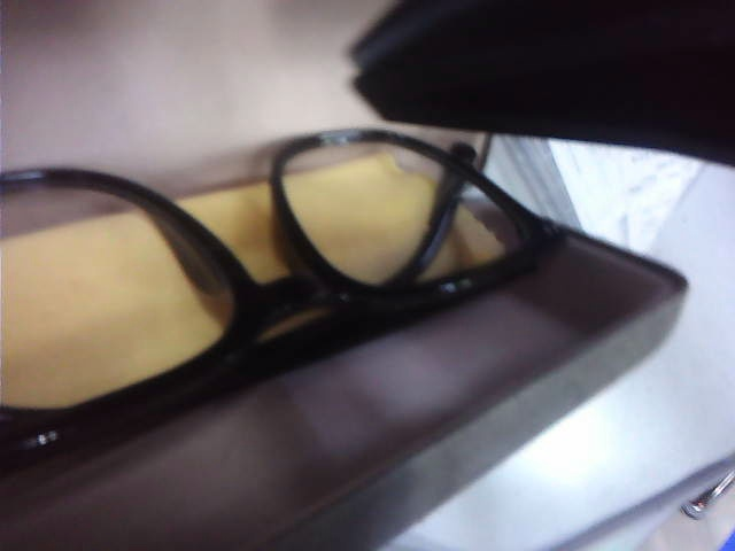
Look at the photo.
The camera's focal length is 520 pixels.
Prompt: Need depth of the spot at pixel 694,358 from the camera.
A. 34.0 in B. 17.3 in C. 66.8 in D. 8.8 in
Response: D

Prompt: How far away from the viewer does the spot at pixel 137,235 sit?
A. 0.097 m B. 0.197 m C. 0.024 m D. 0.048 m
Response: A

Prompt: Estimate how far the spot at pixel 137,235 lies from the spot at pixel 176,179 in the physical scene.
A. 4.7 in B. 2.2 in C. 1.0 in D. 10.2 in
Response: C

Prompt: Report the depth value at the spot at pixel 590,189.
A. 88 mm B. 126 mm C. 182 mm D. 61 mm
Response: C

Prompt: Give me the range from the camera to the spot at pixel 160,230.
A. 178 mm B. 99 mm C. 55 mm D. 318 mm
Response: B

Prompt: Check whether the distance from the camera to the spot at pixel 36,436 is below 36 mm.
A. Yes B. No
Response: B

